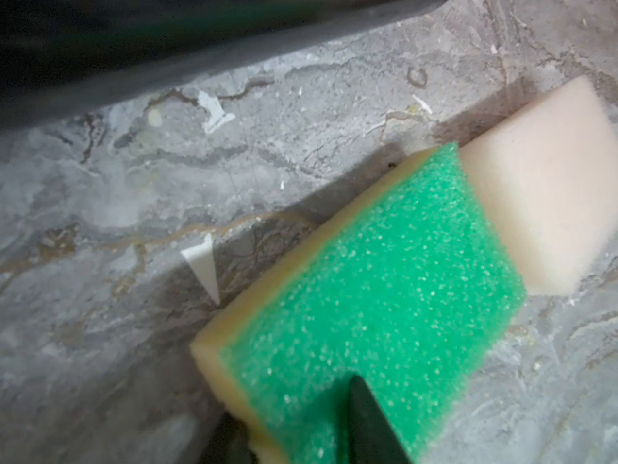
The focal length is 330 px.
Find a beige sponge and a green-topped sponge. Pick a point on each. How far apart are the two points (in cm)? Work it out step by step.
Beige sponge: pixel (549, 192), depth ≈ 14.4 cm
Green-topped sponge: pixel (374, 288), depth ≈ 9.8 cm
Difference across the image ≈ 9.3 cm
Depth difference = 14.4 - 9.8 = 4.6 cm
Straight-line distance = sqrt(difference across the image^2 + depth difference^2) = sqrt(9.3^2 + 4.6^2) = 10.4 cm
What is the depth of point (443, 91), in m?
0.17
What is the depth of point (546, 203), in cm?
14.2
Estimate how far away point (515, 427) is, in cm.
14.4
